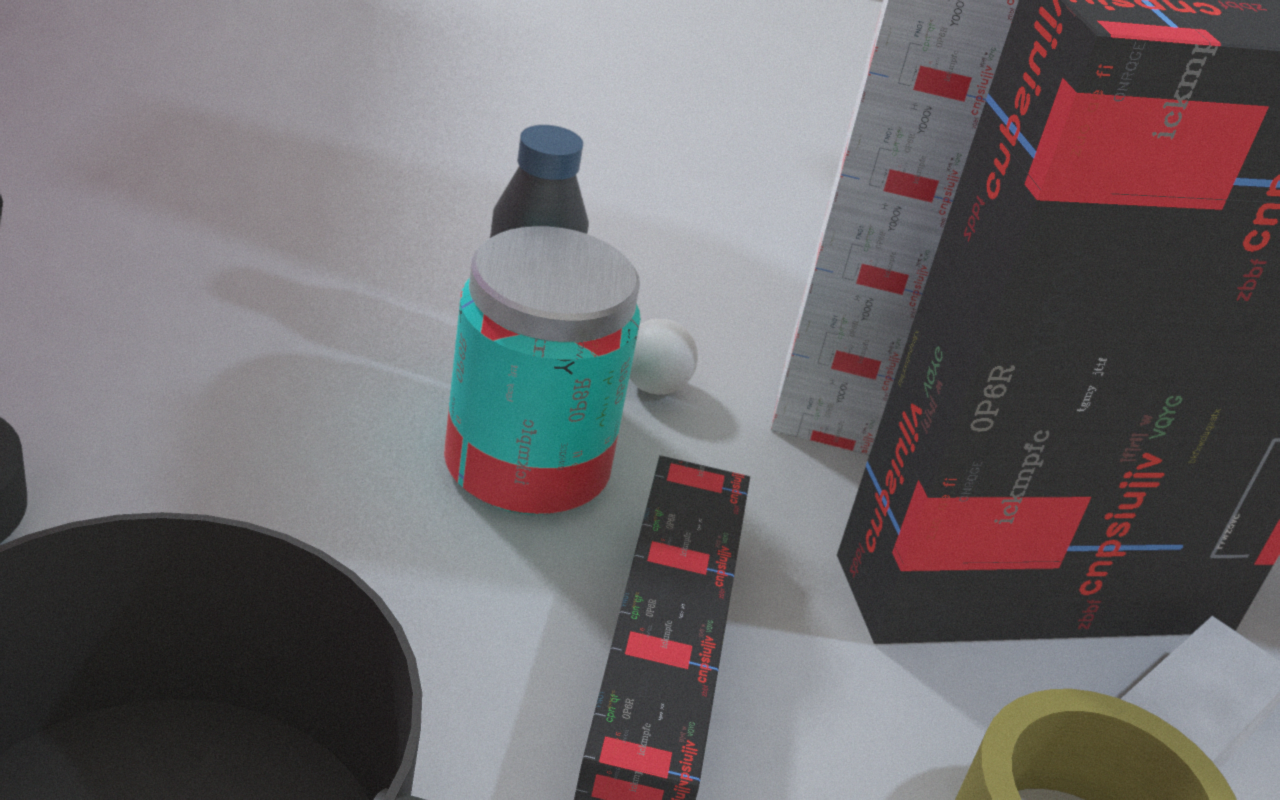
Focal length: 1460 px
(1) How far off is the jar at [541, 369] from the box at [667, 639]? Give it in cm. No need to be exact. Return JSON.
Solution: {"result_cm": 13}
(2) Which object lies further away from the lens, pixel [449, 339] or the box at [667, 639]? Return JSON.
Solution: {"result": "pixel [449, 339]"}
(3) Distance from pixel [673, 744] to the ball at [663, 357]? Give it in cm. No need to be exact. Return JSON.
Solution: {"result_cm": 26}
(4) please estimate depth for the jar at [541, 369]
Give it in cm. No need to be exact. Return JSON.
Solution: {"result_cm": 62}
(5) Next: pixel [1207, 630] or pixel [365, 339], which is closer to the camera? Return JSON.
Solution: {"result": "pixel [1207, 630]"}
(6) Let me know the depth of pixel [1168, 607]. Give it in cm. No need to be exact. Return JSON.
Solution: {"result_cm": 67}
(7) How far away does the ball at [663, 357] sit from the point where this was shot? Give it in cm. No need to be exact. Return JSON.
Solution: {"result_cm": 75}
(8) So is pixel [1103, 237] further from the camera than 80 cm, would you say? Return JSON.
Solution: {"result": false}
